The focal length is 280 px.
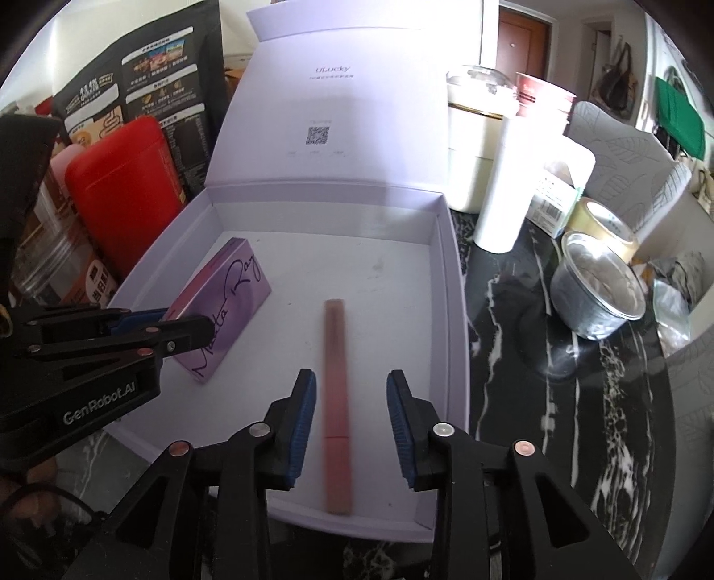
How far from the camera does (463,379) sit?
10.8 centimetres

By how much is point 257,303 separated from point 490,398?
0.175 metres

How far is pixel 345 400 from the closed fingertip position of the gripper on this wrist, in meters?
0.022

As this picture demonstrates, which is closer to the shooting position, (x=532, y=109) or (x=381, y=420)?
(x=381, y=420)

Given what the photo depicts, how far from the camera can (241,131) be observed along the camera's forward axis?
8.45 inches

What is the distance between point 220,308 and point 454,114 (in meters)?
0.253

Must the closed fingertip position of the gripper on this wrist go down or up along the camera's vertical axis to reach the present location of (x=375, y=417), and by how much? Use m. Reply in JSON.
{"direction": "down", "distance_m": 0.029}

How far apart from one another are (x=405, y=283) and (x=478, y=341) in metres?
0.071

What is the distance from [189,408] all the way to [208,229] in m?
0.171

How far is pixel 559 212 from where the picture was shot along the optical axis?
0.769 feet

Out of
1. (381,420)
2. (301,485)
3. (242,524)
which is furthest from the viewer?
(381,420)

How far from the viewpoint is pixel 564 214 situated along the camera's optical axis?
22.9cm

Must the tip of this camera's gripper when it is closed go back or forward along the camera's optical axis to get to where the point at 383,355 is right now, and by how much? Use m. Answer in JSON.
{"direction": "forward", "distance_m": 0.044}

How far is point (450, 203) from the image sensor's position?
271mm

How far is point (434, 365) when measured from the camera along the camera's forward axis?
0.159 metres

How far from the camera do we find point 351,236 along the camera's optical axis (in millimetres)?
246

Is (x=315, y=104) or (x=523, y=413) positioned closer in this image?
(x=523, y=413)

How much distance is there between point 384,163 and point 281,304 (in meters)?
0.137

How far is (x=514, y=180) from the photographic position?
0.594 ft

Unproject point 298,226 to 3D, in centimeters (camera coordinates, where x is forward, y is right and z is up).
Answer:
(24.7, -4.9, 7.3)

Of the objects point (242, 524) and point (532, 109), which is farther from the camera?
point (532, 109)

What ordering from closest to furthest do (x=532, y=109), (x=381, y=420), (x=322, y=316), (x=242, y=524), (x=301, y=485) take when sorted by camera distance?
1. (x=242, y=524)
2. (x=301, y=485)
3. (x=381, y=420)
4. (x=322, y=316)
5. (x=532, y=109)

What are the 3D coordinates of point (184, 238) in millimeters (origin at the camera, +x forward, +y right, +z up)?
(206, -147, 58)

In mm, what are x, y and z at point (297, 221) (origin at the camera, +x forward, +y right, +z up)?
(242, -49, 77)

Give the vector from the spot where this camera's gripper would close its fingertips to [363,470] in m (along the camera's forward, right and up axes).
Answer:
(0.001, 0.006, -0.053)

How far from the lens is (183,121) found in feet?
0.644

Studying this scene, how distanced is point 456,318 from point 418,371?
0.048 m
